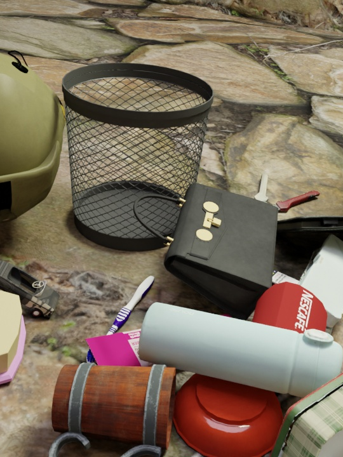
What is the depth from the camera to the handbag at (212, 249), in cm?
80.0
